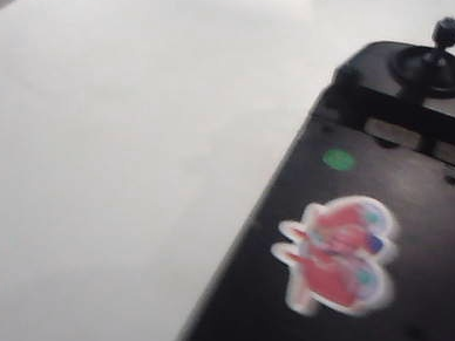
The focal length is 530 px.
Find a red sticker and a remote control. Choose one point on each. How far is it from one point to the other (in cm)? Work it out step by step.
Red sticker: at (337, 253), depth ~ 16.0 cm
Remote control: at (373, 308), depth ~ 14.9 cm
Difference across the image ~ 1.6 cm
Depth difference = 16.0 - 14.9 = 1.1 cm
Straight-line distance = sqrt(difference across the image**2 + depth difference**2) = sqrt(1.6**2 + 1.1**2) = 1.9 cm
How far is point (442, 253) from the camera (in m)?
0.17
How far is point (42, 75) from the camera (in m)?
0.22
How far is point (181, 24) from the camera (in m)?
0.27
